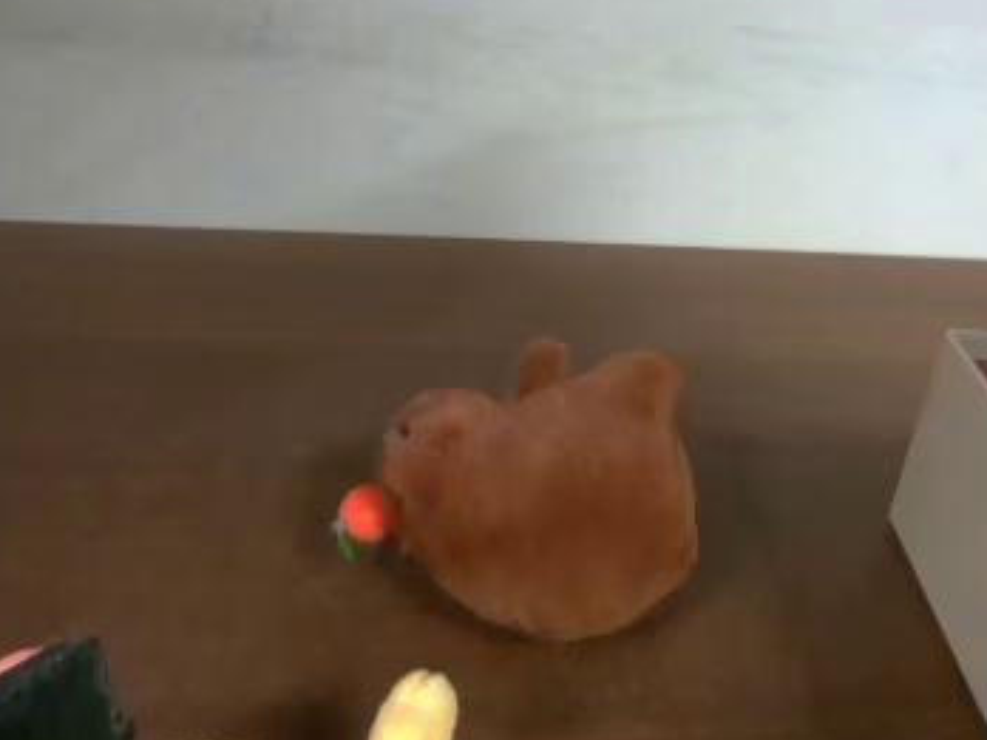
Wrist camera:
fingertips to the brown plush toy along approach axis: 17.6 centimetres
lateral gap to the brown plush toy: 0.9 centimetres left
